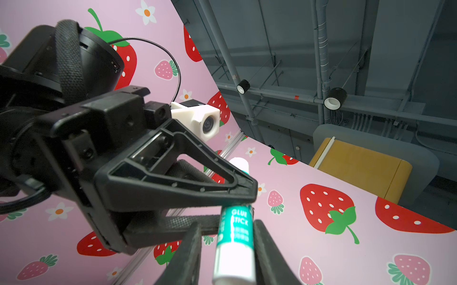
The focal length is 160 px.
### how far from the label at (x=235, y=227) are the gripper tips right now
2.0 cm

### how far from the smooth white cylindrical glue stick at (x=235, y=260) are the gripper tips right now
2.9 cm

